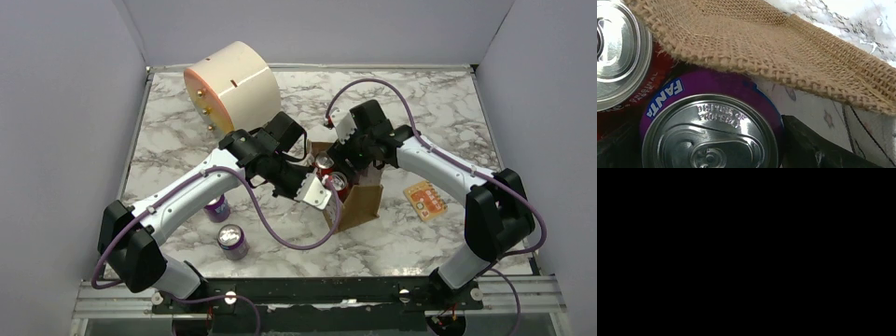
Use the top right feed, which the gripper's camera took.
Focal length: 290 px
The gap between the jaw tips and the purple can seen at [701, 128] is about 4.6 cm.
